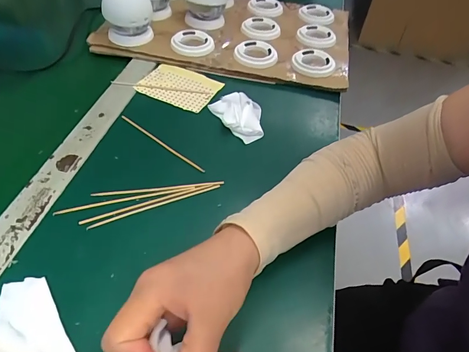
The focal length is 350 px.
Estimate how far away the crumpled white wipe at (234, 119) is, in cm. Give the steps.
Edges: (222, 96), (262, 136)
Real size: about 7.9 cm
Size in the image = sqrt((262 - 222)^2 + (136 - 96)^2) = 57 px
Depth = focal length * real size / size in the image = 350 * 7.9 / 57 = 48.5 cm
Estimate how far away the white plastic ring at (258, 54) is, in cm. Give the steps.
Edges: (233, 51), (277, 57)
Real size: about 7.3 cm
Size in the image = sqrt((277 - 233)^2 + (57 - 51)^2) = 44 px
Depth = focal length * real size / size in the image = 350 * 7.3 / 44 = 58.1 cm
